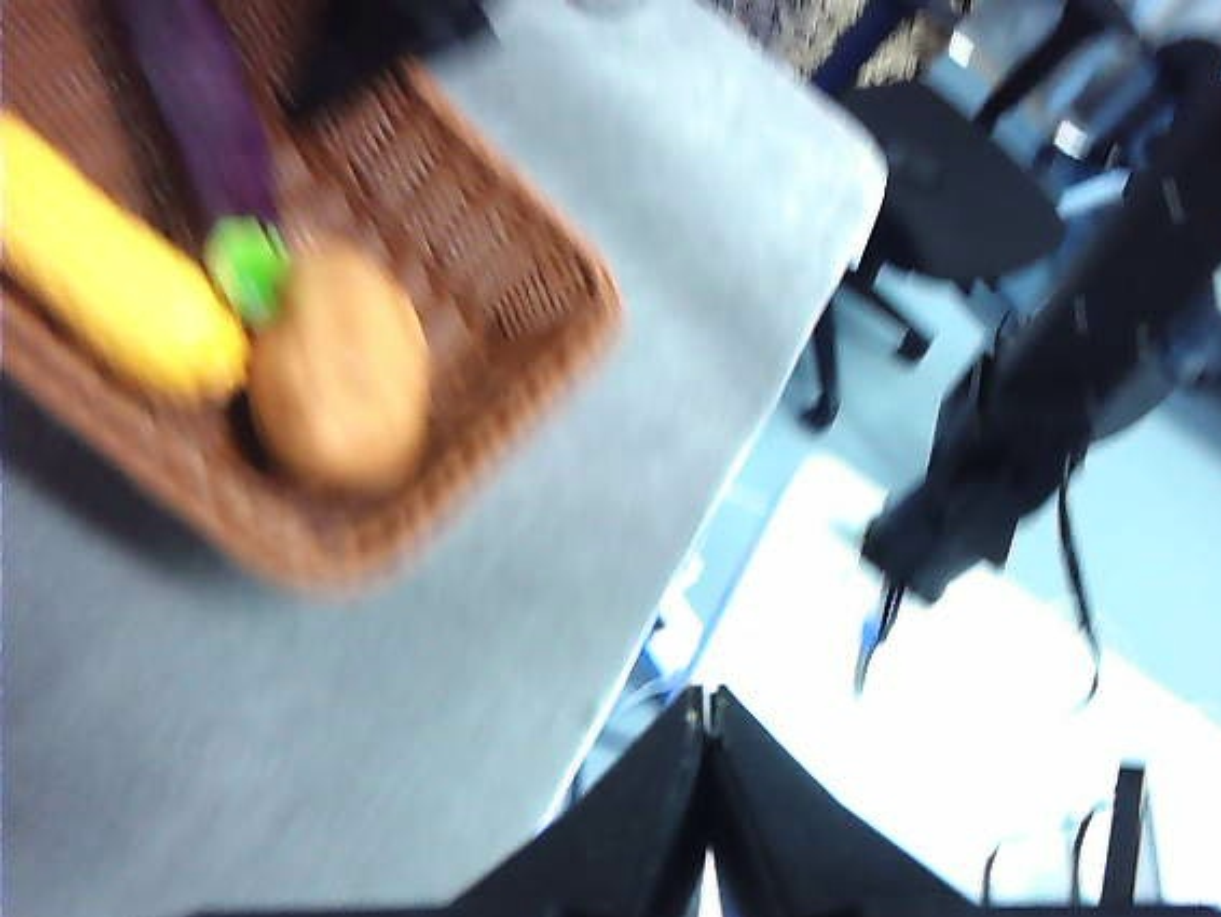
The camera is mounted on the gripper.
Question: Consider the tapered cob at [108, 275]. Is the basket at [391, 173] to its right or its left in the image?
(A) right (B) left
Answer: (A)

Question: in the photo, does the eggplant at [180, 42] have to go down or up to get to the tapered cob?
(A) up (B) down
Answer: (B)

Question: Keeping the basket at [391, 173] where it is, which way must the eggplant be moved to reach it, right or left?
(A) left (B) right
Answer: (B)

Question: In camera terms, the target is the tapered cob at [108, 275]: what left/right, up/down and forward/back move should the potato at [337, 367] make to get there?
(A) left by 64mm, then up by 26mm, then back by 36mm (B) right by 64mm, then down by 26mm, then back by 36mm (C) left by 64mm, then down by 26mm, then back by 36mm (D) right by 64mm, then up by 26mm, then back by 36mm
Answer: (A)

